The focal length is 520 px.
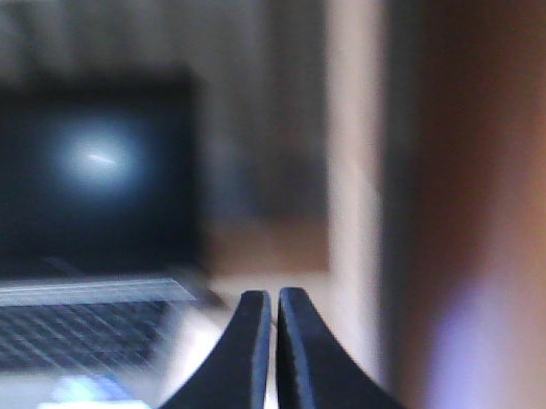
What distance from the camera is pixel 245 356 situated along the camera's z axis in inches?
3.41

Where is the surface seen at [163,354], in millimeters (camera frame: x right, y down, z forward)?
(-90, 124, 432)

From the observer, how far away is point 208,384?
78 millimetres

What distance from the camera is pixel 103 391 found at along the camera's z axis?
40.3cm

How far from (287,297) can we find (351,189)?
21.2 cm

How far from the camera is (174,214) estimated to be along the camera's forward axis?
546mm

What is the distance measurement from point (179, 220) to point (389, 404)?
1.595ft

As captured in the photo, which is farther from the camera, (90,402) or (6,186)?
(6,186)

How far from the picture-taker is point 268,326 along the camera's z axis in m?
0.100

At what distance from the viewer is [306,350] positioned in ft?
0.291

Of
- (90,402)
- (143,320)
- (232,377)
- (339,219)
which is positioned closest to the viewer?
(232,377)

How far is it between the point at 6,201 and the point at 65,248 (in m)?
0.080

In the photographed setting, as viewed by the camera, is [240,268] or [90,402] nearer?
[90,402]

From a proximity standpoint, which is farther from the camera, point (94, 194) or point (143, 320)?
point (94, 194)

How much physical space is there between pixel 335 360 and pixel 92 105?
1.684ft

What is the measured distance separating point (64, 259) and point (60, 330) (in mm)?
107

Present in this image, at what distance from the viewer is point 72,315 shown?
486 millimetres

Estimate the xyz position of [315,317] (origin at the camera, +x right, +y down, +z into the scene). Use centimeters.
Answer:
(0.8, 2.2, 10.0)

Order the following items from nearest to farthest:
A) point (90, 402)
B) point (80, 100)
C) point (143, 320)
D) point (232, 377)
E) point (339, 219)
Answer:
1. point (232, 377)
2. point (339, 219)
3. point (90, 402)
4. point (143, 320)
5. point (80, 100)

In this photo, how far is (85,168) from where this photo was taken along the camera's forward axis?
548 millimetres

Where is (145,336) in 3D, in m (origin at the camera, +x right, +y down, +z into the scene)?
(-0.109, 0.114, 0.451)

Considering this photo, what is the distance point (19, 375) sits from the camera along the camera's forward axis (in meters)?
0.427

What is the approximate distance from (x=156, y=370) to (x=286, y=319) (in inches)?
13.73
